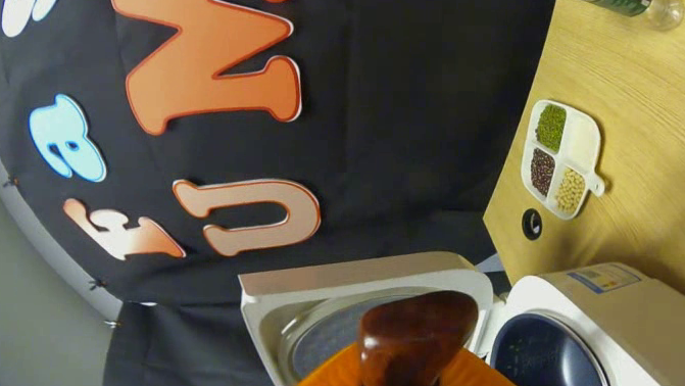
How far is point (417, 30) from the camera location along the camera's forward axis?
0.414 metres

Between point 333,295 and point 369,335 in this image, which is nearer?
point 369,335

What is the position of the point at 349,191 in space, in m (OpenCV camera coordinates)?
(0.013, -0.003, 0.627)

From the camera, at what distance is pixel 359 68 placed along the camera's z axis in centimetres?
46.2

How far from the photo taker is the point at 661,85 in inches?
7.58

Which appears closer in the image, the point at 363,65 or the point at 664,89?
the point at 664,89

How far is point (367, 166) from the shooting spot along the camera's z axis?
593 mm

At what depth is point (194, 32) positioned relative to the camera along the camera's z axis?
0.396 m

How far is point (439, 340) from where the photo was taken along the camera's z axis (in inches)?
3.09

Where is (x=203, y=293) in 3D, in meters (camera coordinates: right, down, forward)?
(-0.373, 0.295, 0.769)

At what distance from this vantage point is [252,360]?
814 millimetres

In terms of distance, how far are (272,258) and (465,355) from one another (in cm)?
69.6

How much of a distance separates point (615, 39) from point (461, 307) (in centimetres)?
40.4

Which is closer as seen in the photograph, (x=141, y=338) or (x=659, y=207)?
(x=659, y=207)

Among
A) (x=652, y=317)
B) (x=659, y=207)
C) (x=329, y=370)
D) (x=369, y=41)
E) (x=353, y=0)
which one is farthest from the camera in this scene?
(x=369, y=41)

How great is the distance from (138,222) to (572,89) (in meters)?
0.882

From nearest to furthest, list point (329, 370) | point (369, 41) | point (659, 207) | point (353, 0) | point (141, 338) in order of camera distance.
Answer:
point (329, 370), point (659, 207), point (353, 0), point (369, 41), point (141, 338)

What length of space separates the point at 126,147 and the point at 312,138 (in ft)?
1.229

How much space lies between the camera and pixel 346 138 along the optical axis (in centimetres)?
55.1

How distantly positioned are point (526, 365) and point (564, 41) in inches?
19.35

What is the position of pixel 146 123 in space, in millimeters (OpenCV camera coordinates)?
(-356, -135, 497)

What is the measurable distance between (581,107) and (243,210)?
64.8 cm

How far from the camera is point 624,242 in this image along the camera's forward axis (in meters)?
0.275
